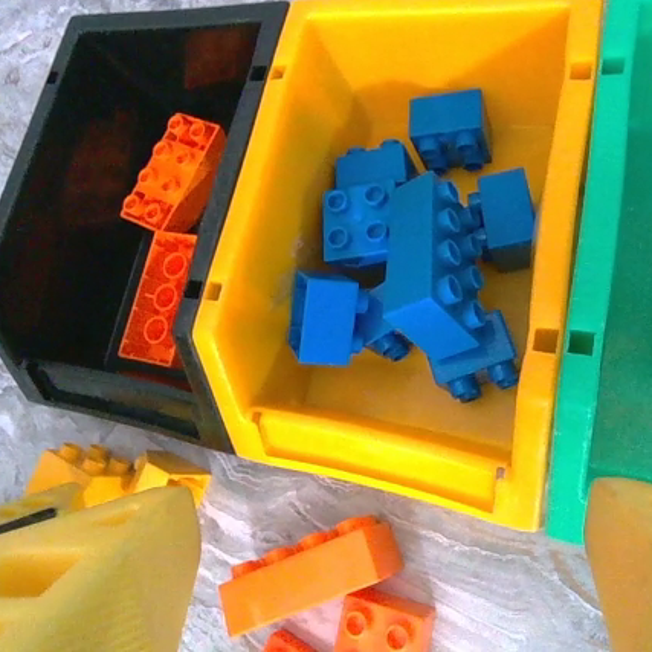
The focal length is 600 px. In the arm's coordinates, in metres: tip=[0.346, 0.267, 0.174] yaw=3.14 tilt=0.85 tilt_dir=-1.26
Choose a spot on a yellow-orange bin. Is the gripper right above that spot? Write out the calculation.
Yellow-orange bin: at (300, 419)
Spot straight below the gripper: (508, 508)
Error right in the image ≈ -0.072 m
Error up in the image ≈ 0.032 m
Image right, in the arm's axes = (cos(yaw), sin(yaw)) = (cos(3.14), sin(3.14)) = (-1.000, 0.002)
Image up, in the arm's axes = (-sin(yaw), cos(yaw)) = (-0.002, -1.000)
Move = error right * image right + error up * image up = -0.072 * (-1.000, 0.002) + 0.032 * (-0.002, -1.000) = (0.072, -0.032) m
Target = tip + move = (0.346, 0.267) + (0.072, -0.032) = (0.418, 0.235) m
Length of the move = sqrt(0.072^2 + (-0.032)^2) = 0.079 m
Lined up (within 0.02 m)? 0.079 >= 0.02, so no
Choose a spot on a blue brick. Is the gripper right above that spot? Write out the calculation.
Blue brick: at (449, 124)
Spot straight below the gripper: (508, 508)
Error right in the image ≈ -0.010 m
Error up in the image ≈ 0.151 m
Image right, in the arm's axes = (cos(yaw), sin(yaw)) = (cos(3.14), sin(3.14)) = (-1.000, 0.002)
Image up, in the arm's axes = (-sin(yaw), cos(yaw)) = (-0.002, -1.000)
Move = error right * image right + error up * image up = -0.010 * (-1.000, 0.002) + 0.151 * (-0.002, -1.000) = (0.010, -0.151) m
Target = tip + move = (0.346, 0.267) + (0.010, -0.151) = (0.356, 0.116) m
Length of the move = sqrt(0.010^2 + (-0.151)^2) = 0.151 m
Lined up (within 0.02 m)? 0.151 >= 0.02, so no
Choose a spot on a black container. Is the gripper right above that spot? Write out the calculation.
Black container: at (52, 284)
Spot straight below the gripper: (508, 508)
Error right in the image ≈ -0.202 m
Error up in the image ≈ 0.103 m
Image right, in the arm's axes = (cos(yaw), sin(yaw)) = (cos(3.14), sin(3.14)) = (-1.000, 0.002)
Image up, in the arm's axes = (-sin(yaw), cos(yaw)) = (-0.002, -1.000)
Move = error right * image right + error up * image up = -0.202 * (-1.000, 0.002) + 0.103 * (-0.002, -1.000) = (0.202, -0.103) m
Target = tip + move = (0.346, 0.267) + (0.202, -0.103) = (0.548, 0.164) m
Length of the move = sqrt(0.202^2 + (-0.103)^2) = 0.227 m
Lined up (within 0.02 m)? 0.227 >= 0.02, so no
